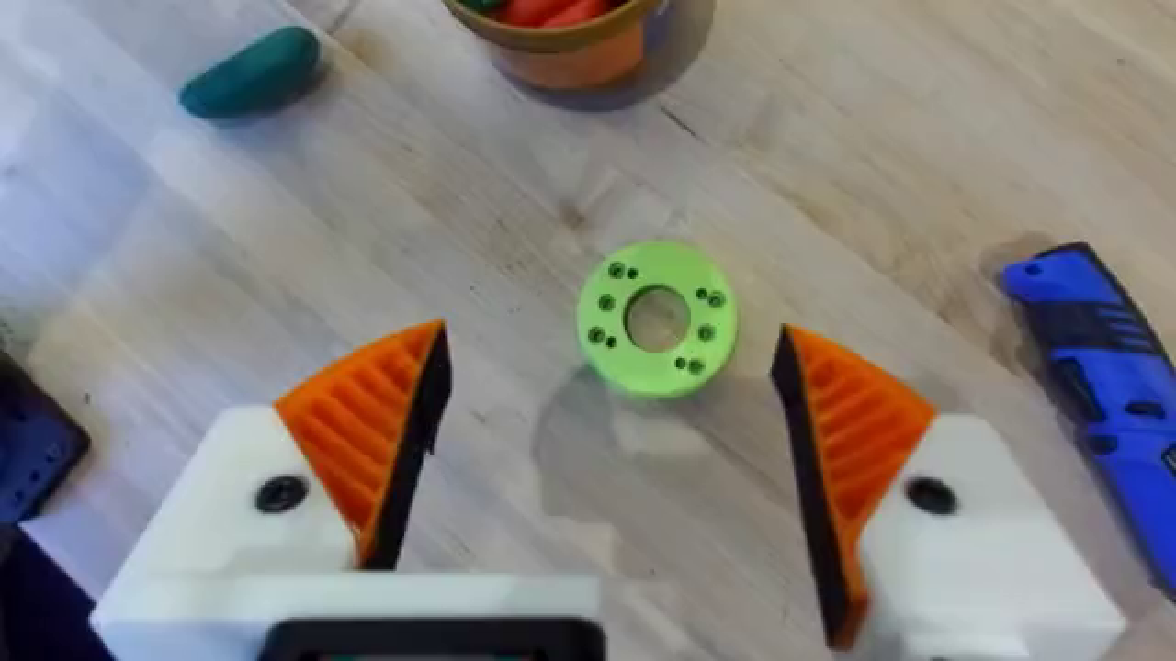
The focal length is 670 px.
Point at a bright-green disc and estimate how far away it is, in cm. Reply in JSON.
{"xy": [658, 316], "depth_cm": 38.9}
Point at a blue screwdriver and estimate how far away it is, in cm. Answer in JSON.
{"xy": [1088, 346], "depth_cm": 33.7}
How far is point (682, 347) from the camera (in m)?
0.37
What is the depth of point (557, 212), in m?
0.41
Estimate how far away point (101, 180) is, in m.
0.44
